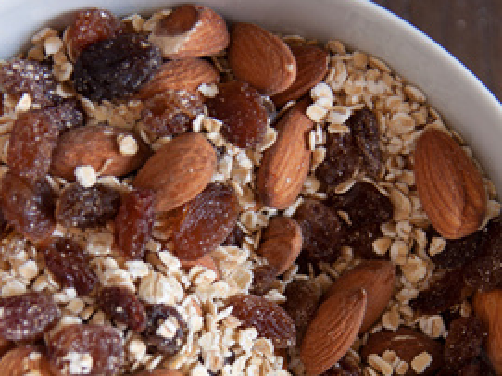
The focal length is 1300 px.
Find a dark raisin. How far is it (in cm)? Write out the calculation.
Position in the image: (115, 67)
Opposite edges: (73, 82), (158, 49)
Apparent size = sqrt((158 - 73)**2 + (82 - 49)**2) = 91 px
Physical size ~ 1.9 cm
Depth = focal length * physical size / apparent size = 1300 * 1.9 / 91 = 27.1 cm
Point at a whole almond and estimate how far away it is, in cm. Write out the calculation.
Position in the image: (449, 186)
Opposite edges: (428, 128), (467, 234)
Apparent size = sqrt((467 - 428)**2 + (234 - 128)**2) = 113 px
Physical size ~ 2.3 cm
Depth = focal length * physical size / apparent size = 1300 * 2.3 / 113 = 26.5 cm
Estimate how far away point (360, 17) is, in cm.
26.7
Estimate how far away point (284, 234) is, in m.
0.272
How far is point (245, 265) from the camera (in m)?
0.274
